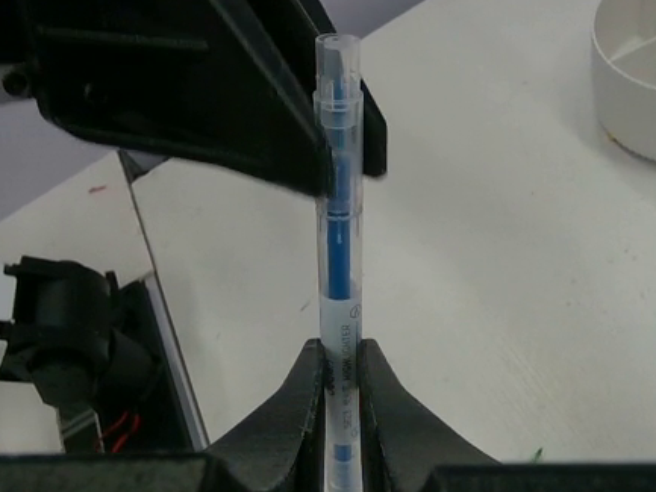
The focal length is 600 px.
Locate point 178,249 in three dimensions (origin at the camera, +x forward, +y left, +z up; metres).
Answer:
(0.590, 0.147, -0.003)

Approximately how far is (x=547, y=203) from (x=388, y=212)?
0.133 metres

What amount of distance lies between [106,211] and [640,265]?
1.690 feet

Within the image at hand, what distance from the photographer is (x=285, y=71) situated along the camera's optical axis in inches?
4.51

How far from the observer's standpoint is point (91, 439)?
497mm

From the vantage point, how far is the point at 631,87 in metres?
0.395

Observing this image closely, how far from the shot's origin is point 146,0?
127 mm

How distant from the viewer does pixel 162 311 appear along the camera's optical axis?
1.815 ft

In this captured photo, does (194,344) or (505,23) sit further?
(505,23)

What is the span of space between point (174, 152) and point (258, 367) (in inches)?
14.55

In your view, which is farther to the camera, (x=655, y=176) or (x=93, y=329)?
(x=655, y=176)

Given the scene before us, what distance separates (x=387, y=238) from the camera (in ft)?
1.667

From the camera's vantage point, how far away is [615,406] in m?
0.375

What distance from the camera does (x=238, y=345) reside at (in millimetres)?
505

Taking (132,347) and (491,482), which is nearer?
(491,482)

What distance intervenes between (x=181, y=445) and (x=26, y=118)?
385 mm

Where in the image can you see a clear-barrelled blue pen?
[335,244]

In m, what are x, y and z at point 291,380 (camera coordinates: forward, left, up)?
(0.118, 0.007, -0.027)
